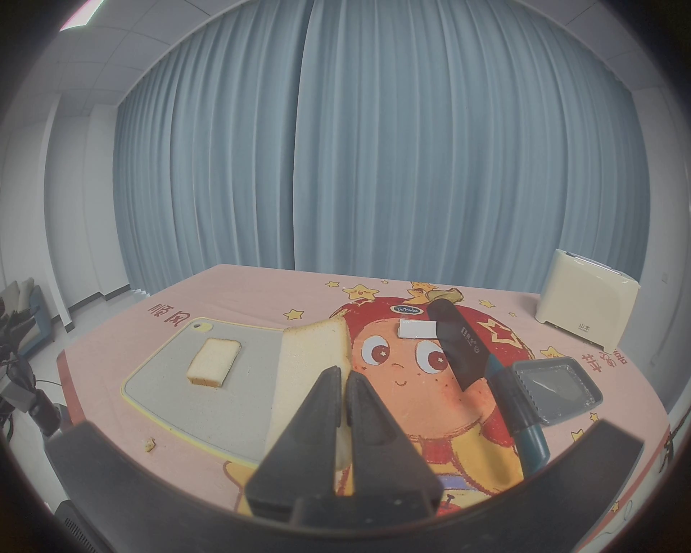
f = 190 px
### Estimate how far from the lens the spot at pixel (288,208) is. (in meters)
Approx. 0.985 m

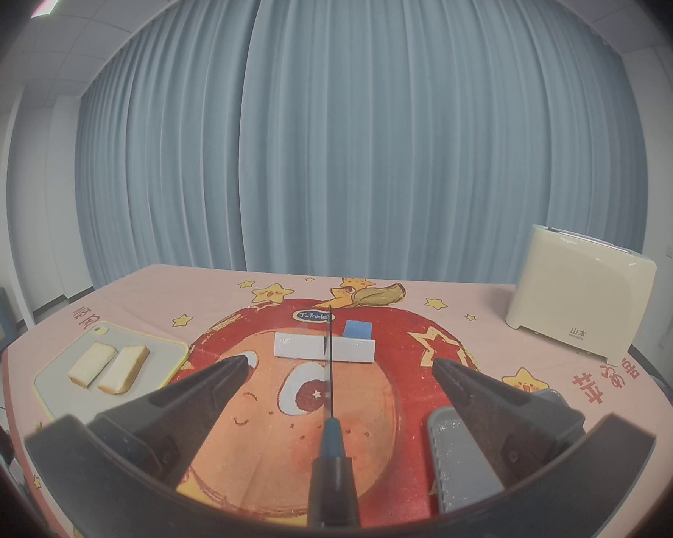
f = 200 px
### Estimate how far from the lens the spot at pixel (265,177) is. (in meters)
Approx. 0.868 m

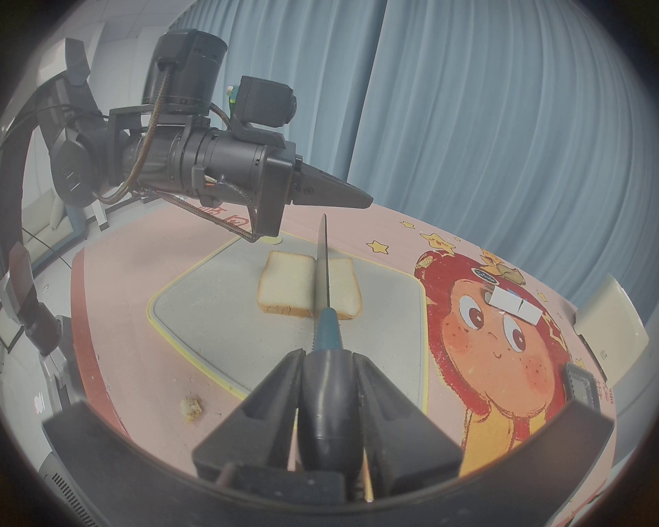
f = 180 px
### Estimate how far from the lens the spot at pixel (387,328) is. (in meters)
Approx. 0.156 m

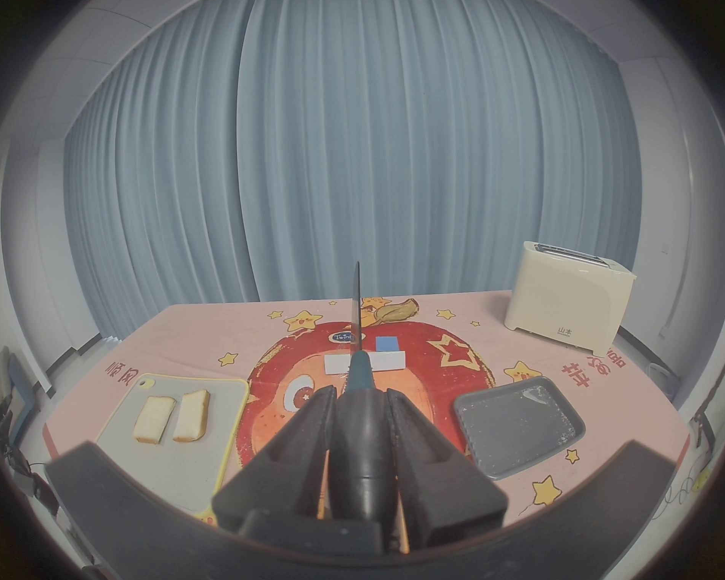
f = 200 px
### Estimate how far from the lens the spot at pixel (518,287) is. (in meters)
Approx. 0.304 m

